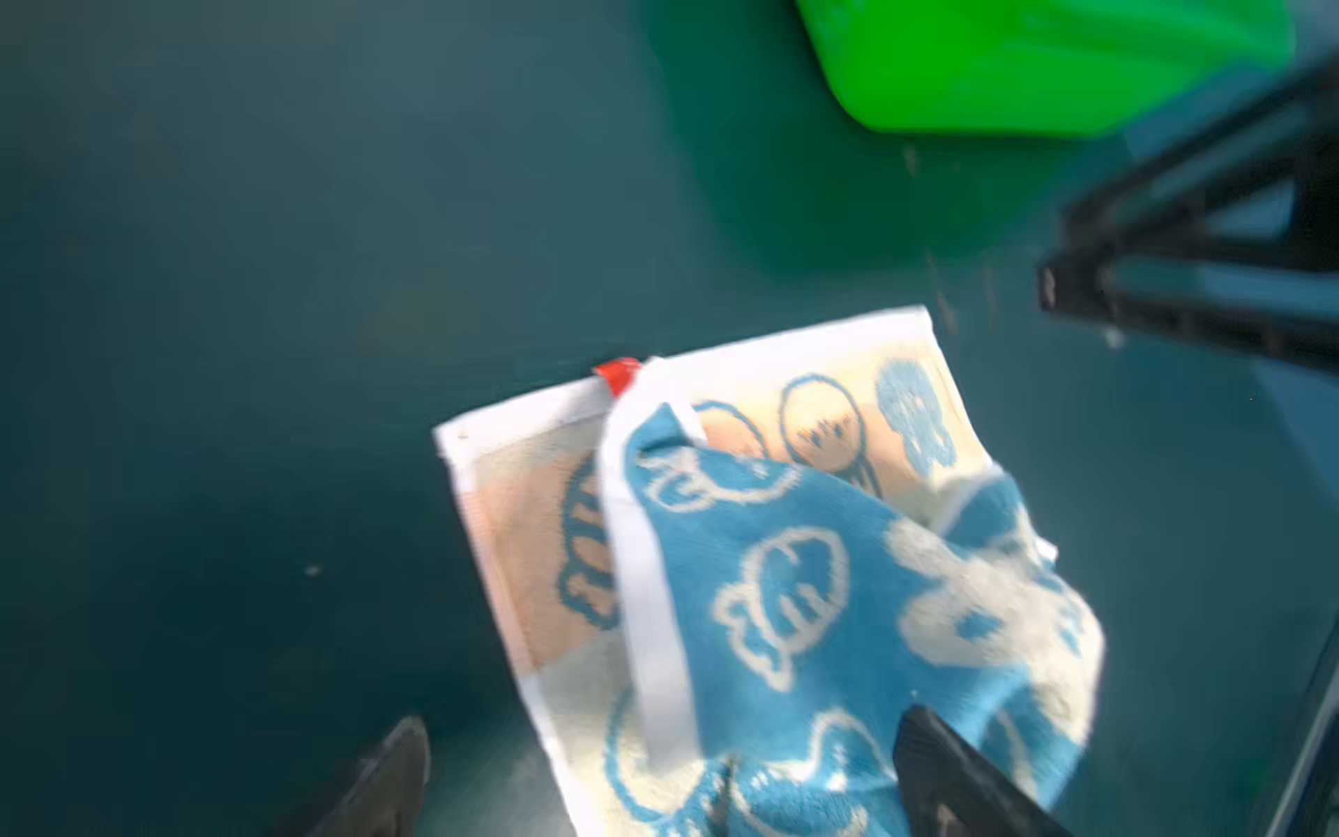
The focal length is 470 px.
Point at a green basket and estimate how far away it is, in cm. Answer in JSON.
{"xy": [1057, 68], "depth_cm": 25.4}
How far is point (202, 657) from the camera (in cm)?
12.6
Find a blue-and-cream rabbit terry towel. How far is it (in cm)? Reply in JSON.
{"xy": [764, 559], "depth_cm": 14.3}
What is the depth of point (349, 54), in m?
0.18
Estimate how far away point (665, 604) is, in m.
0.14
